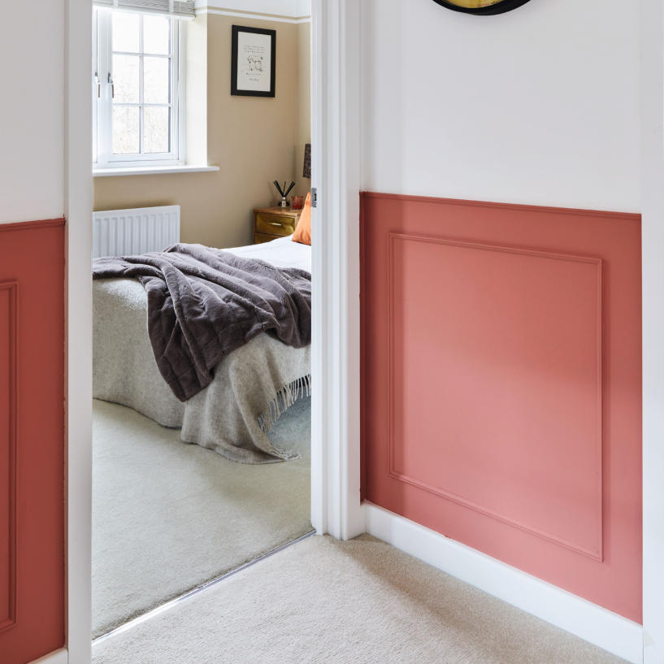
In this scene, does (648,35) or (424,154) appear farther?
(424,154)

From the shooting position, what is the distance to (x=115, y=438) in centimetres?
331

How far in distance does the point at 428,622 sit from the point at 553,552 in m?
0.36

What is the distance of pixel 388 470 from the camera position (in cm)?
241

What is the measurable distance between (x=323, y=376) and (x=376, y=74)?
87 centimetres

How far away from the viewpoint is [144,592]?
2182 millimetres

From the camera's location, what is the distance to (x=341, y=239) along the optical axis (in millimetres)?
2292

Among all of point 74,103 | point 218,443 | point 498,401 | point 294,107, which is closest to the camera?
point 74,103

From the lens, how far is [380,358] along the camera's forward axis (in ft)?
7.79

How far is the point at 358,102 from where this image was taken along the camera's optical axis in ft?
7.46

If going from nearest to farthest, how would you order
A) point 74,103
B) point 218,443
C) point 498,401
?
point 74,103 < point 498,401 < point 218,443

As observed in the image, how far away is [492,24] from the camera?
196 cm

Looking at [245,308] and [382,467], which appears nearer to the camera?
[382,467]

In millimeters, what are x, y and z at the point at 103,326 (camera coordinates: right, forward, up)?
(-1032, 3696, 26)

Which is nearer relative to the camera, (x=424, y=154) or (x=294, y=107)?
(x=424, y=154)

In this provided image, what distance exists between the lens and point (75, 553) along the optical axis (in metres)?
1.78

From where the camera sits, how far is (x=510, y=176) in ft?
6.48

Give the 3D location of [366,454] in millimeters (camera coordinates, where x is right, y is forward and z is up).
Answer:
(106, 2461, -371)

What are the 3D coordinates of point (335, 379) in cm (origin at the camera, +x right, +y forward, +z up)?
(1, 238, -14)

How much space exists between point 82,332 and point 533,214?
107 centimetres

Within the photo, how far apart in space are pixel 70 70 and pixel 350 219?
0.90 meters

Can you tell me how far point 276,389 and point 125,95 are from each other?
10.3 ft

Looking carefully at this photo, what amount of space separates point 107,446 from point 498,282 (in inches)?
73.1
